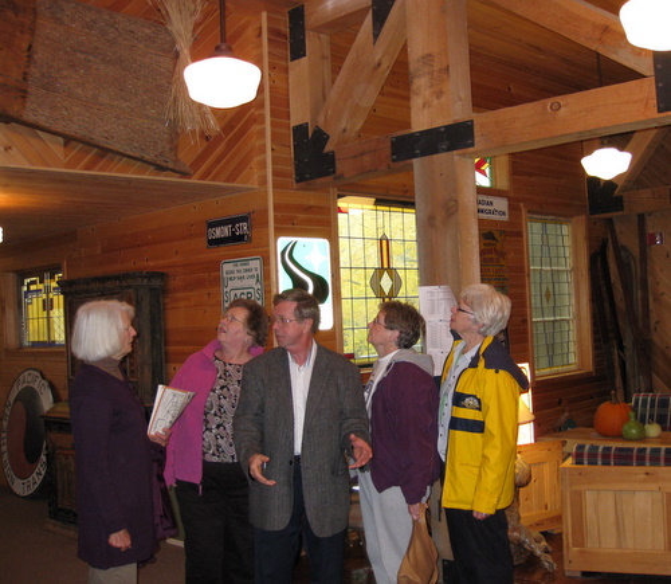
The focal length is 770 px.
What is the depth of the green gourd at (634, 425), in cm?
582.8
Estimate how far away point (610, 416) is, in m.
6.215
